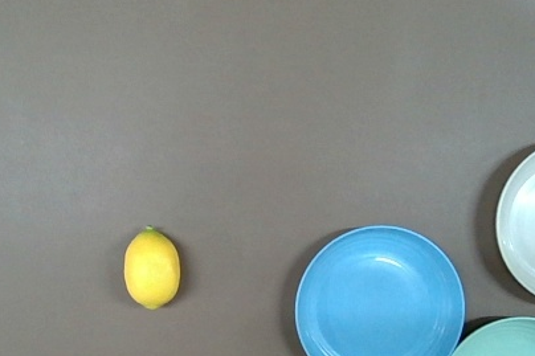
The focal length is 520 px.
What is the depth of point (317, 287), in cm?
60.8
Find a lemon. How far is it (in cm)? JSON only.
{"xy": [151, 260], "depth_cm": 55.6}
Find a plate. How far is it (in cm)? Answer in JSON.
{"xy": [380, 299], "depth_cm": 61.2}
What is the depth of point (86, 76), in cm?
61.3
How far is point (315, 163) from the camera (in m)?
0.61
